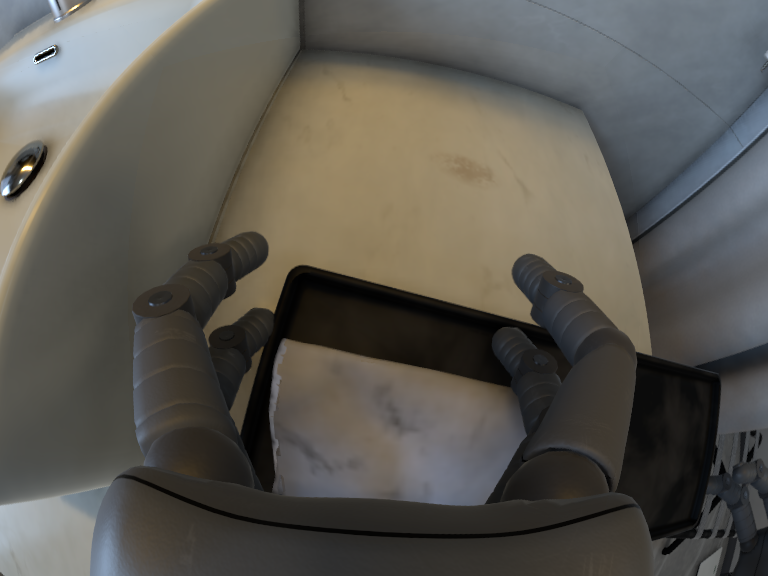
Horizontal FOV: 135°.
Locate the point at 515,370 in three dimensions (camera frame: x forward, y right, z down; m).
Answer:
(0.126, 0.055, 0.034)

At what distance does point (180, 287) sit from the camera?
78 millimetres

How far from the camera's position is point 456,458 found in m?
0.123

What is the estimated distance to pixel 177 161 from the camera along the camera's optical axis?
0.447ft

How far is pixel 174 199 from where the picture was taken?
0.142m

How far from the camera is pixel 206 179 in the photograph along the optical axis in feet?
0.567

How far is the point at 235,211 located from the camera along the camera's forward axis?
0.681 ft

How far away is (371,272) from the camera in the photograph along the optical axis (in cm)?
20.3

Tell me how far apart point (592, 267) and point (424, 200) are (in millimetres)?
148

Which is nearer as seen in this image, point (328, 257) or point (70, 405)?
point (70, 405)

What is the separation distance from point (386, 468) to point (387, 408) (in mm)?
28

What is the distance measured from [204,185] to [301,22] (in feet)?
0.790

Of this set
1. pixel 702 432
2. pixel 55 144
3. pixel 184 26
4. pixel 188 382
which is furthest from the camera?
pixel 55 144

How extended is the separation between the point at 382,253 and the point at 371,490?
0.458 ft

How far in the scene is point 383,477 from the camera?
0.125 m

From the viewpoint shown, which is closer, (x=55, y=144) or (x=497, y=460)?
(x=497, y=460)

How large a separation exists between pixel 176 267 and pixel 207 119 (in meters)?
0.088

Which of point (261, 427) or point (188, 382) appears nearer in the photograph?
point (188, 382)

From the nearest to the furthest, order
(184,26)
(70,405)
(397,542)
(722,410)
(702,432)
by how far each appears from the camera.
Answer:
1. (397,542)
2. (70,405)
3. (184,26)
4. (702,432)
5. (722,410)

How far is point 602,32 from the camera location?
216 mm

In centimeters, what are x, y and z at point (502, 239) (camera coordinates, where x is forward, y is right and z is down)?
(22.5, 8.6, -3.5)

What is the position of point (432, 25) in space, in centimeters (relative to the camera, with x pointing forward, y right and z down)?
(26.0, 5.0, -27.3)

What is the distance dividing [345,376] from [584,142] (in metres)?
0.350
